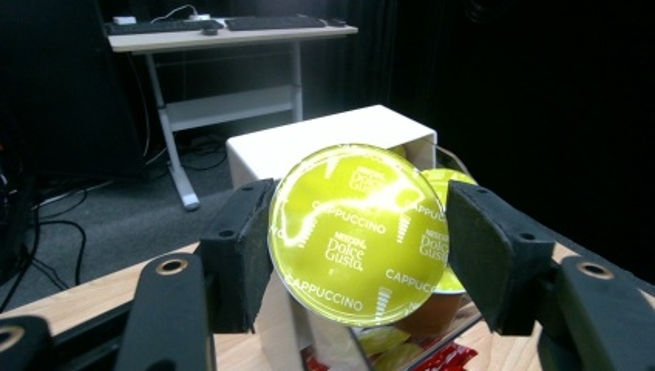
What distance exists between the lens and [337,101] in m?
2.31

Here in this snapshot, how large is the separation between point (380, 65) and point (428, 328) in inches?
89.87

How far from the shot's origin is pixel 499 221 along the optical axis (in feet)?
0.24

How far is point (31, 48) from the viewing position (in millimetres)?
1235

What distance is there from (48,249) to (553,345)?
1.73 m

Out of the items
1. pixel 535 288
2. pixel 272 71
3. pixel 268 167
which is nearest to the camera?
pixel 535 288

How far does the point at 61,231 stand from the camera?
1.42m

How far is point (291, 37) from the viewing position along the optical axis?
1.41 m

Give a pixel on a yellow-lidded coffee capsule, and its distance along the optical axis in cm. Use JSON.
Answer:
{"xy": [356, 232], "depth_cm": 8.3}

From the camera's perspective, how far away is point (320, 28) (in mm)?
1506

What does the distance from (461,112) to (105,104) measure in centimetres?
141.4

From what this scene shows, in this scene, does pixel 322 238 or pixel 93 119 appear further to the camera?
pixel 93 119

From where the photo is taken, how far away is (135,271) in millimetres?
450

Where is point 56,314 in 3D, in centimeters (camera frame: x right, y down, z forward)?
(-32.1, 15.2, 39.3)

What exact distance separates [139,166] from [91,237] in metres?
0.36

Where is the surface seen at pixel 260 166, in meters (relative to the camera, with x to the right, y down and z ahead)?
(-0.040, -0.012, 0.199)

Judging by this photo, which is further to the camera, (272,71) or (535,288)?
(272,71)

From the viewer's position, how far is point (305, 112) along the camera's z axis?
2239mm
